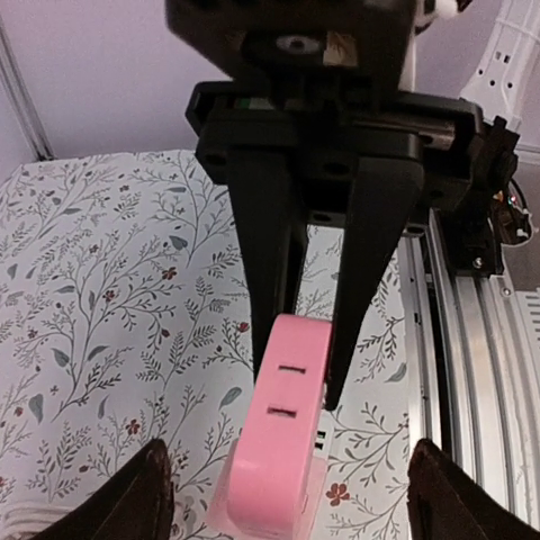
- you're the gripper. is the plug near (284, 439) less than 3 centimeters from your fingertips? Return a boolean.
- True
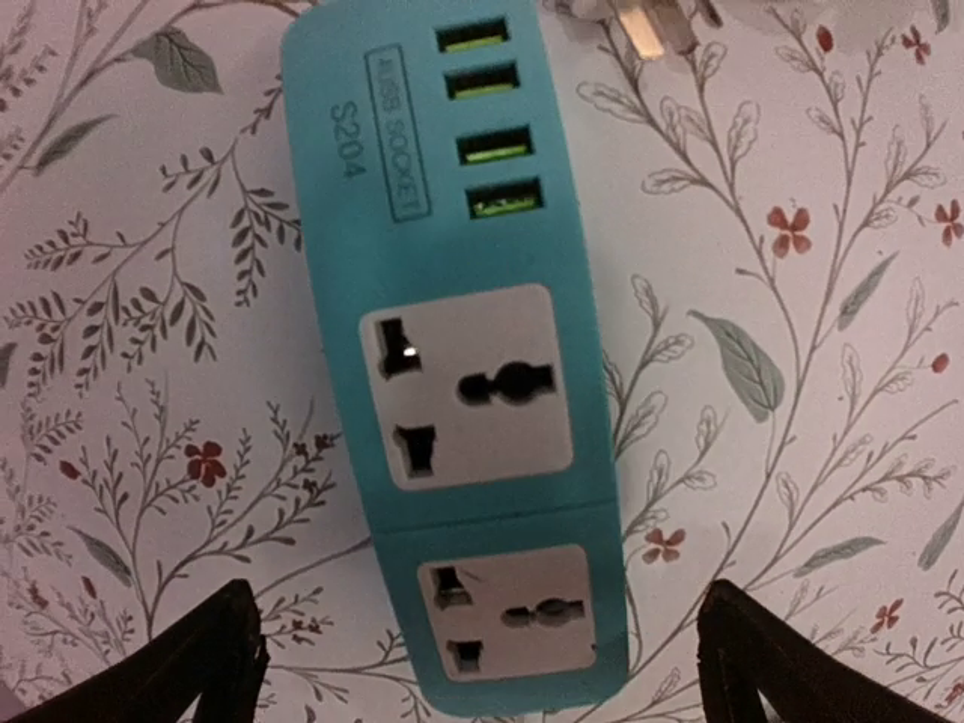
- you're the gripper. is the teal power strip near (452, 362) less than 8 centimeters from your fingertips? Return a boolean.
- True
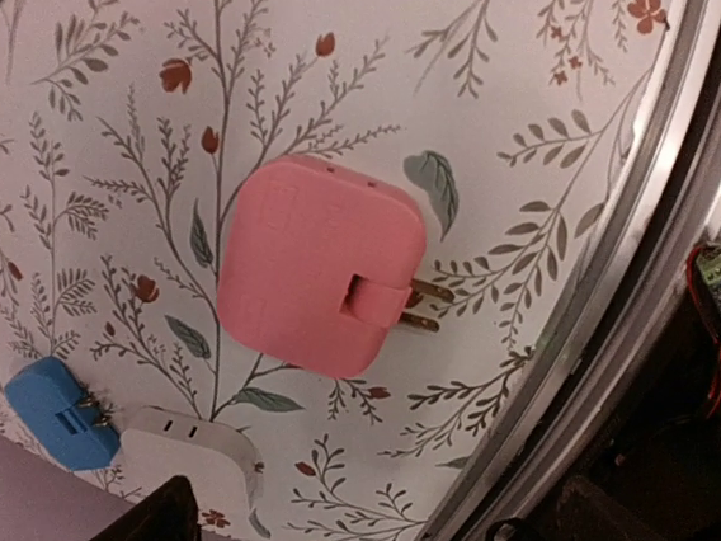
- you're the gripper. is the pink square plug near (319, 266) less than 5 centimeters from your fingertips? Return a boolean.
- False
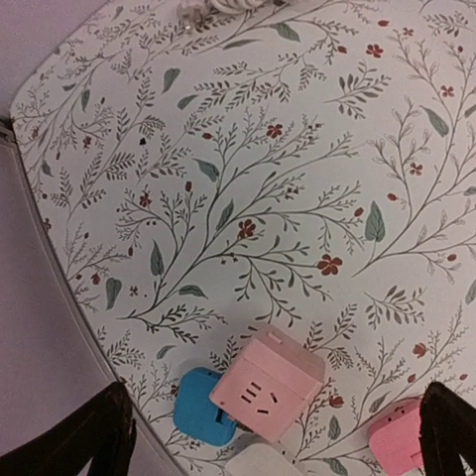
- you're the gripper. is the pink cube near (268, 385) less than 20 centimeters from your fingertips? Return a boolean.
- True
